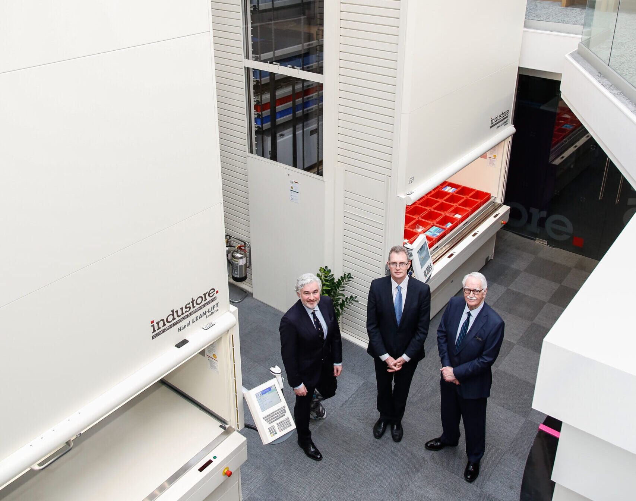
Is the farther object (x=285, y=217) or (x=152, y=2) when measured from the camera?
(x=285, y=217)

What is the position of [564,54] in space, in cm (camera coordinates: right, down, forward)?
(244, -194, 605)

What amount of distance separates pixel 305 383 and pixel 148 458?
4.17ft

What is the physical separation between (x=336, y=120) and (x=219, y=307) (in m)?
2.43

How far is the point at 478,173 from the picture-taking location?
693cm

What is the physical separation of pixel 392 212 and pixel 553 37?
2613mm

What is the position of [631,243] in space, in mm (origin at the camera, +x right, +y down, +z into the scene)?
(1198, -26, 2336)

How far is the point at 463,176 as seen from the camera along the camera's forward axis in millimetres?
7031

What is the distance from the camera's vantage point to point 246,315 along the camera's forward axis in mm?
6344

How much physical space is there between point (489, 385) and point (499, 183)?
10.8 ft

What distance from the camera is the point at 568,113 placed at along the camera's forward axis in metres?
7.12

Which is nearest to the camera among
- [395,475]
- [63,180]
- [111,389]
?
[63,180]

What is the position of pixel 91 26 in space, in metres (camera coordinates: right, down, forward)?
(-0.82, -0.81, 2.21)

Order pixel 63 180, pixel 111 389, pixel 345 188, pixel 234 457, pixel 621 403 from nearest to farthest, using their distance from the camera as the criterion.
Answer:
pixel 621 403 < pixel 63 180 < pixel 111 389 < pixel 234 457 < pixel 345 188

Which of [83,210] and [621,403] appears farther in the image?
[83,210]

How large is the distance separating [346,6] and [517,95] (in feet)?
11.0

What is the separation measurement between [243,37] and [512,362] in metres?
3.83

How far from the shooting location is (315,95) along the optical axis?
5.23 metres

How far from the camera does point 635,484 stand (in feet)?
5.35

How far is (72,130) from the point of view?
225cm

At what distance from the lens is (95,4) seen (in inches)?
86.7

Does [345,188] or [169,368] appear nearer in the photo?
[169,368]

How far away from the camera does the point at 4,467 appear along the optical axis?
2383 millimetres
